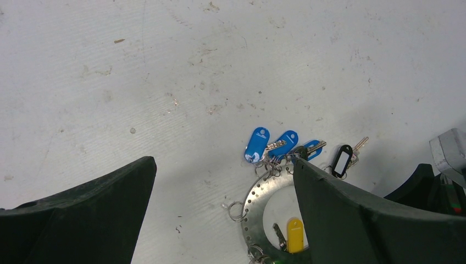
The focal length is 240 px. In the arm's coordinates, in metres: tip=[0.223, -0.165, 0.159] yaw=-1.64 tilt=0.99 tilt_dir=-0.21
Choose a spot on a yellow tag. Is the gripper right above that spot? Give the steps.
Yellow tag: at (295, 228)
Going straight down, the gripper lands at: (203, 159)
Offset right in the image ≈ 0.122 m
Offset up in the image ≈ -0.090 m
Image right, in the arm's axes = (cos(yaw), sin(yaw)) = (cos(-1.64), sin(-1.64)) = (-0.069, -0.998)
Image up, in the arm's axes = (-sin(yaw), cos(yaw)) = (0.998, -0.069)
Move = offset right × image right + offset up × image up = 0.122 × (-0.069, -0.998) + (-0.090) × (0.998, -0.069) = (-0.098, -0.116) m
New position = tip + move = (0.223, -0.165) + (-0.098, -0.116) = (0.125, -0.281) m
Distance to move = √((-0.098)² + (-0.116)²) = 0.152 m
Lined up (within 0.02 m)? 0.152 ≥ 0.02, so no
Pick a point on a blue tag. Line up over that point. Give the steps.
Blue tag: at (256, 147)
Going straight down, the gripper lands at: (203, 159)
Offset right in the image ≈ 0.067 m
Offset up in the image ≈ 0.016 m
Image right, in the arm's axes = (cos(yaw), sin(yaw)) = (cos(-1.64), sin(-1.64)) = (-0.069, -0.998)
Image up, in the arm's axes = (-sin(yaw), cos(yaw)) = (0.998, -0.069)
Move = offset right × image right + offset up × image up = 0.067 × (-0.069, -0.998) + 0.016 × (0.998, -0.069) = (0.011, -0.068) m
New position = tip + move = (0.223, -0.165) + (0.011, -0.068) = (0.234, -0.233) m
Distance to move = √(0.011² + (-0.068)²) = 0.069 m
Already lined up (within 0.02 m)? 0.069 ≥ 0.02, so no
